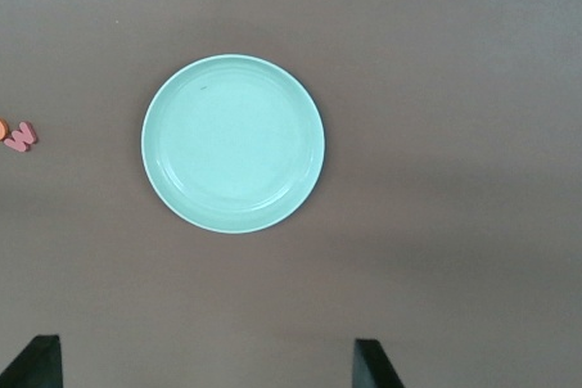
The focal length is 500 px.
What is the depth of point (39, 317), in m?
0.63
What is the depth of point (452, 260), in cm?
58.7
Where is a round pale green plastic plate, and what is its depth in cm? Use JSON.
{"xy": [231, 134], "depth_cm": 55.7}
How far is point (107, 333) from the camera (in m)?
0.63
